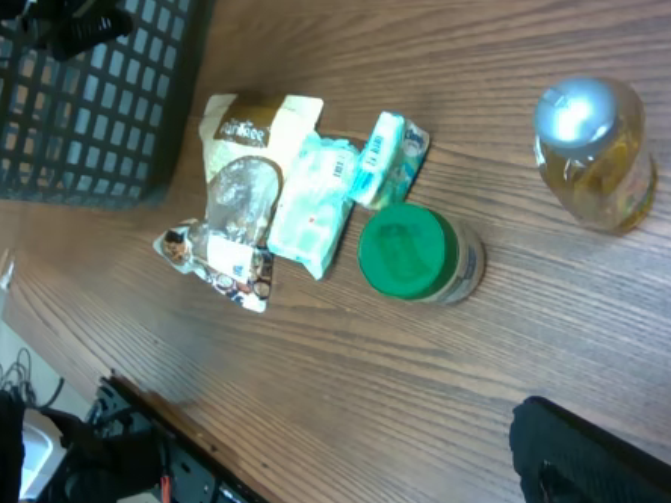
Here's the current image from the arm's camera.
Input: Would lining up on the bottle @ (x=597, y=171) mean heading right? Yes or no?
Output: Yes
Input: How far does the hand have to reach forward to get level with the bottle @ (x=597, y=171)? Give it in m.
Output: 0.144 m
